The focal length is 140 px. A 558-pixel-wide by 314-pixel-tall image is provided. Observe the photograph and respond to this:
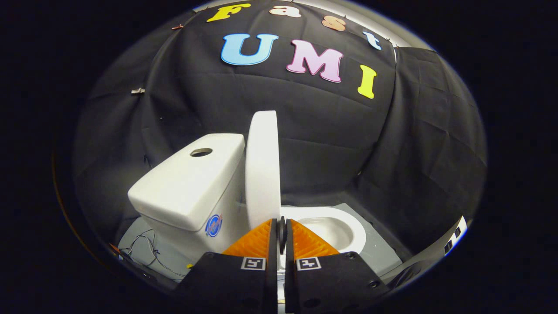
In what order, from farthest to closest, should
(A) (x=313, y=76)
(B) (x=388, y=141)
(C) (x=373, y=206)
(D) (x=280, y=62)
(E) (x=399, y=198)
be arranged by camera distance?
(C) (x=373, y=206) > (B) (x=388, y=141) > (E) (x=399, y=198) > (A) (x=313, y=76) > (D) (x=280, y=62)

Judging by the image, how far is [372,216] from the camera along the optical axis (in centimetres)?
103.2

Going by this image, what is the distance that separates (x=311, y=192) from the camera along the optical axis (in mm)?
1151

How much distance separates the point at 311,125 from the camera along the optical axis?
85.0 centimetres

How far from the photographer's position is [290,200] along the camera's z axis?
110.3 centimetres

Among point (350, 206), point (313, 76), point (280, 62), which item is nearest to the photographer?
point (280, 62)

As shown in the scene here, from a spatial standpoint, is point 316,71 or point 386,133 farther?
point 386,133

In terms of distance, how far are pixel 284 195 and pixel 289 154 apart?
0.40 m

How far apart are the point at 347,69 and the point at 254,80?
2.080 feet

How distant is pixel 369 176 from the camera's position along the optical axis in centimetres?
111.8

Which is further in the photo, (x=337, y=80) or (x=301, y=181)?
(x=301, y=181)

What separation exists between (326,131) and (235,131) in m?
0.57

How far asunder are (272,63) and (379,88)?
831 millimetres

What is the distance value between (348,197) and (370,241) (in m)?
0.57

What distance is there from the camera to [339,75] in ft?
2.33

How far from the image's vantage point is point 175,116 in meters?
0.66

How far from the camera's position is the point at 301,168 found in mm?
998

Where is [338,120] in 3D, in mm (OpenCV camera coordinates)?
(371, -325, 861)

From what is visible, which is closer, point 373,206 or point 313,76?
point 313,76

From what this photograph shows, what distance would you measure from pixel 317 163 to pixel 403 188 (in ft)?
2.47

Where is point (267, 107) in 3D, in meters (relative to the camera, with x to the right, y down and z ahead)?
(-0.087, -0.357, 0.754)

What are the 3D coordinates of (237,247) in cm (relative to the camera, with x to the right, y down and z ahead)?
(-3.5, 7.6, 8.9)

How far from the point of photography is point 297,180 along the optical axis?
1.05 meters
